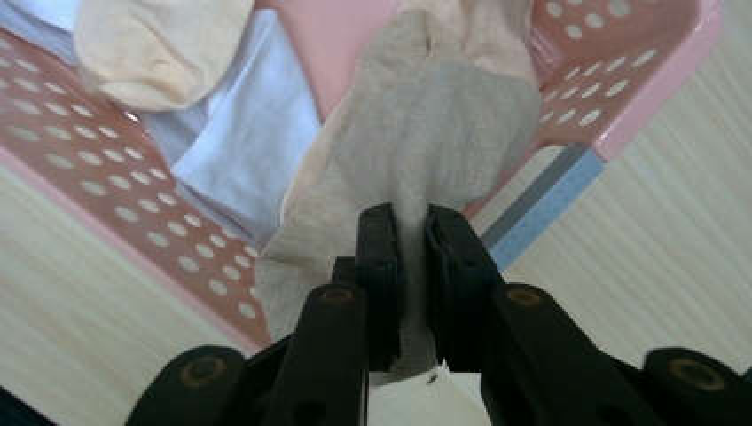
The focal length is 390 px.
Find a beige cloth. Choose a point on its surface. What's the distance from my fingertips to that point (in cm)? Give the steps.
Where the fingertips would meet: pixel (405, 242), depth ≈ 11.2 cm
Beige cloth: pixel (155, 45), depth ≈ 17.8 cm
Forward = object depth - fingertip depth = 17.8 - 11.2 = 6.6 cm
Right of the fingertips ≈ -11.1 cm
Down from the fingertips ≈ -8.7 cm
Straight-line distance = √(forward² + right² + down²) = √(6.6² + (-11.1)² + (-8.7)²) = 15.6 cm
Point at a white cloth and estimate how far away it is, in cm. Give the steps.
Position in the image: (233, 142)
Opposite edges: (185, 196), (307, 85)
Size in the image = √((307 - 185)² + (196 - 85)²) = 165 px
True size ≈ 8.3 cm
Distance = focal length × true size / size in the image = 390 × 8.3 / 165 = 19.6 cm
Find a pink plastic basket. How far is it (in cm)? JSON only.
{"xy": [619, 48], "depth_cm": 16.9}
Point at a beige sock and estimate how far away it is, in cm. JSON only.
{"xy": [431, 132], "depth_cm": 12.9}
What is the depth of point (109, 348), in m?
0.231
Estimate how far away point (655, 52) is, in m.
0.145
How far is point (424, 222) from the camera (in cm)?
10.9
